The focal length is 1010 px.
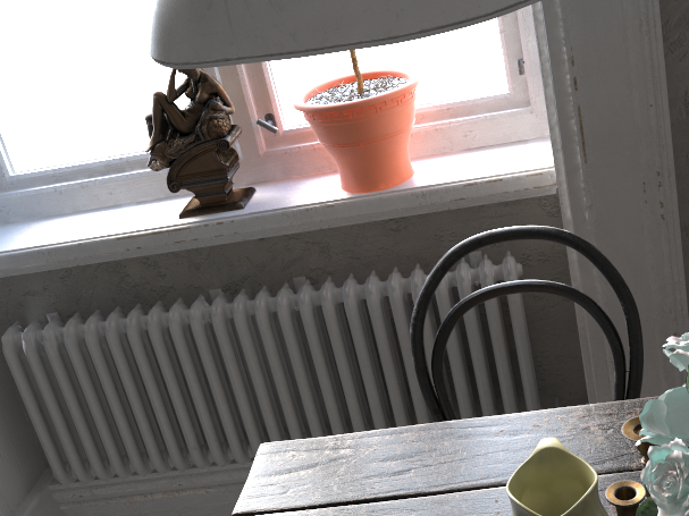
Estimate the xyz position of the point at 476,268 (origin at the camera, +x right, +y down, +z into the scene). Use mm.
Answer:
(277, 21, 2101)

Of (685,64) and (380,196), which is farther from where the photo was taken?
(380,196)

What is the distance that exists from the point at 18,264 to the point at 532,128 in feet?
3.81

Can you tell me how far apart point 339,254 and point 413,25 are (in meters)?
1.56

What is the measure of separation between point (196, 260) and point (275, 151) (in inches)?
11.8

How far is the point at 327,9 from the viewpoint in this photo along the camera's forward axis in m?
0.66

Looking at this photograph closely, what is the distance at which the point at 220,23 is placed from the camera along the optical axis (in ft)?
2.28

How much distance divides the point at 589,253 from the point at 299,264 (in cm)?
75

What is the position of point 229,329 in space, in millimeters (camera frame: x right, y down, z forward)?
(-251, 158, 2241)

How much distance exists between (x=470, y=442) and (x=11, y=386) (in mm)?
1381

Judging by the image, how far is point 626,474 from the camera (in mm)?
1338

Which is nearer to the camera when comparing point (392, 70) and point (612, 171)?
point (612, 171)

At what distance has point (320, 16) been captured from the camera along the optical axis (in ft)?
2.16

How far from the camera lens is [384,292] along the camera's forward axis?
214 cm

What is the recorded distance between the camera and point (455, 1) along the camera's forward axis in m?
0.65

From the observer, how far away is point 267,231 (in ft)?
7.10

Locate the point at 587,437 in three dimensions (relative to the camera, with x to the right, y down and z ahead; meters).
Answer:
(0.35, 0.26, 1.44)

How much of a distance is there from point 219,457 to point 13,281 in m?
0.61

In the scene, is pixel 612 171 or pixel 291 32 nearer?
pixel 291 32

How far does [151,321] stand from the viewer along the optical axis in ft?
7.28

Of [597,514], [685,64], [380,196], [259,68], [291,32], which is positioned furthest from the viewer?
[259,68]

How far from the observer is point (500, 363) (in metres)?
2.13

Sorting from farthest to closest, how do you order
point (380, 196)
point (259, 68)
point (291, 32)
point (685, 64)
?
1. point (259, 68)
2. point (380, 196)
3. point (685, 64)
4. point (291, 32)
